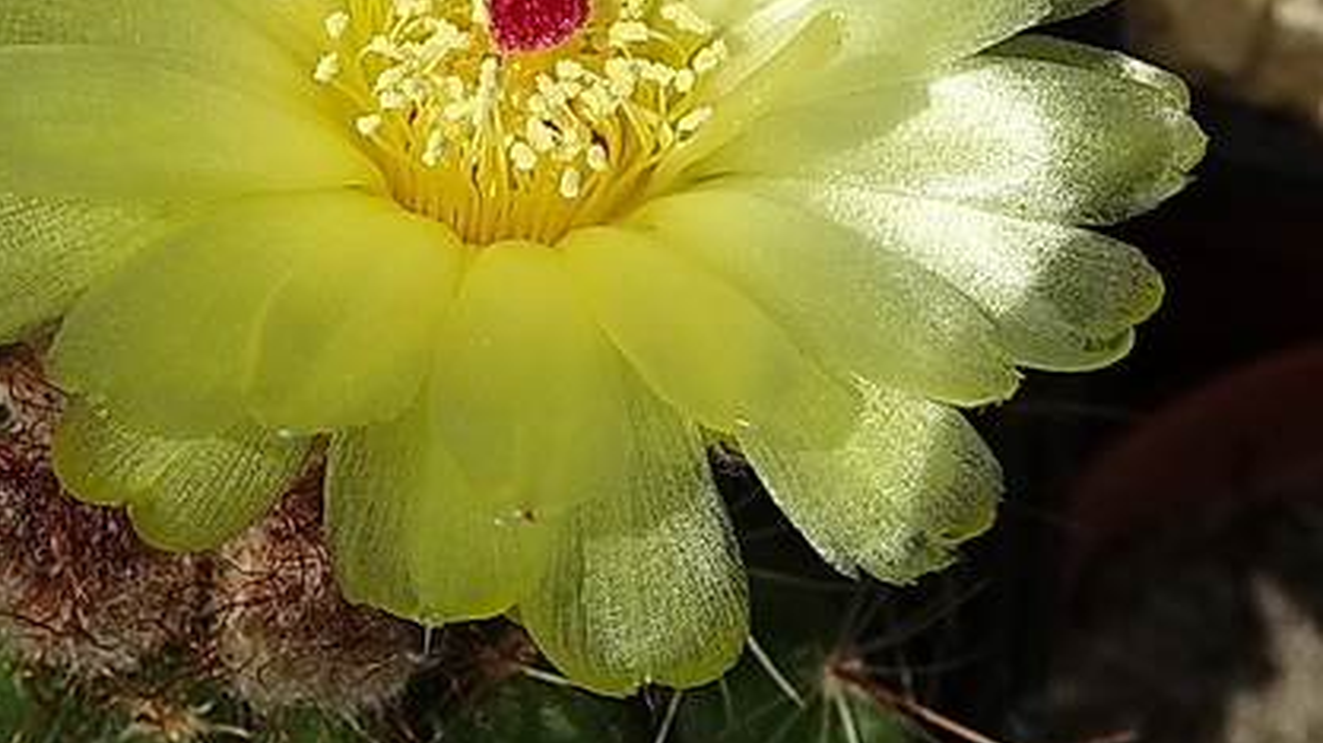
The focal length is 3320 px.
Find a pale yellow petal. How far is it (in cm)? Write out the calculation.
Location: (268, 319)
Endpoints: (52, 366), (458, 274)
Size in pixels = √((458 - 52)² + (366 - 274)²) = 416 px
Actual size ≈ 1.7 cm
Distance = focal length · actual size / size in pixels = 3320 · 1.7 / 416 = 13.6 cm
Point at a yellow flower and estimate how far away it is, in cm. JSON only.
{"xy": [521, 58], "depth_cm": 15.4}
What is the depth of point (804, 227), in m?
0.141
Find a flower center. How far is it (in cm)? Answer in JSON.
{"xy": [515, 55], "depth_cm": 15.3}
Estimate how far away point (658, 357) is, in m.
0.135
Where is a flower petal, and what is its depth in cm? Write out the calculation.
Location: (997, 134)
Endpoints: (718, 160), (1200, 134)
Size in pixels = √((1200 - 718)² + (160 - 134)²) = 483 px
Actual size ≈ 2.1 cm
Distance = focal length · actual size / size in pixels = 3320 · 2.1 / 483 = 14.4 cm
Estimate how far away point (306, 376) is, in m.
0.132
